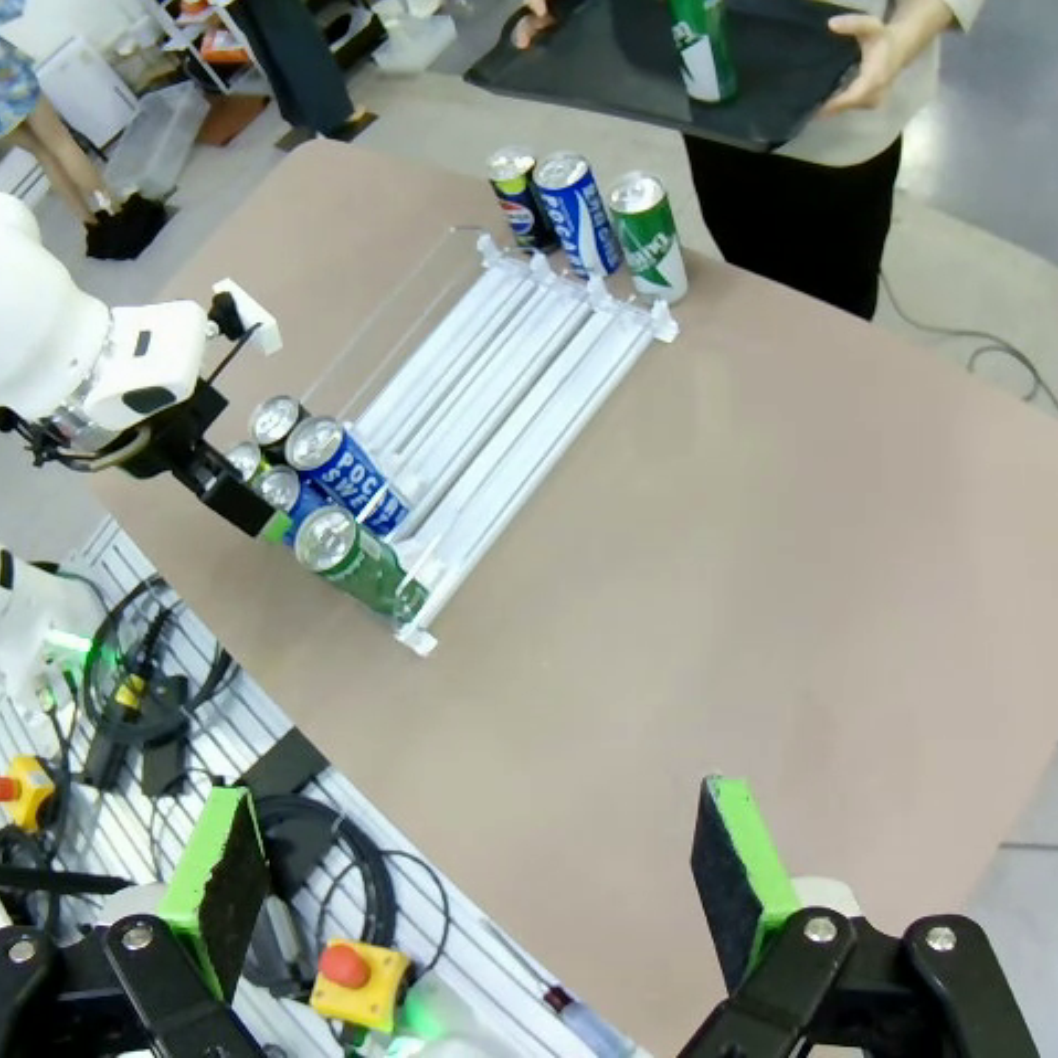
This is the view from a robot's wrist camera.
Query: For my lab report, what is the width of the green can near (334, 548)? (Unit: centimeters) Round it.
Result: 5cm
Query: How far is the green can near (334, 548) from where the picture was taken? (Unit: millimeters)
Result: 582mm
